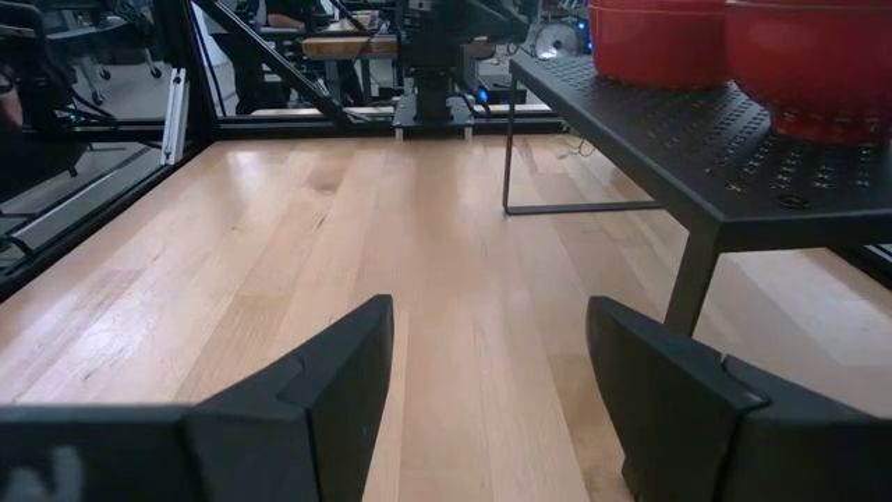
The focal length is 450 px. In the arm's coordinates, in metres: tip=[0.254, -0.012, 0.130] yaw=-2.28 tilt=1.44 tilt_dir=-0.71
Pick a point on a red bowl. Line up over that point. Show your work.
Red bowl: at (810, 55)
Spot straight below the gripper: below the image
Gap right in the image ≈ 0.136 m
Gap up in the image ≈ 0.110 m
Image right, in the arm's axes = (cos(yaw), sin(yaw)) = (cos(-2.28), sin(-2.28)) = (-0.651, -0.759)
Image up, in the arm's axes = (-sin(yaw), cos(yaw)) = (0.759, -0.651)
Move = gap right × image right + gap up × image up = 0.136 × (-0.651, -0.759) + 0.110 × (0.759, -0.651) = (-0.005, -0.175) m
Target = tip + move = (0.254, -0.012) + (-0.005, -0.175) = (0.249, -0.187) m
Length of the move = √((-0.005)² + (-0.175)²) = 0.175 m
Lined up before the move (within 0.02 m)? 0.175 ≥ 0.02, so no
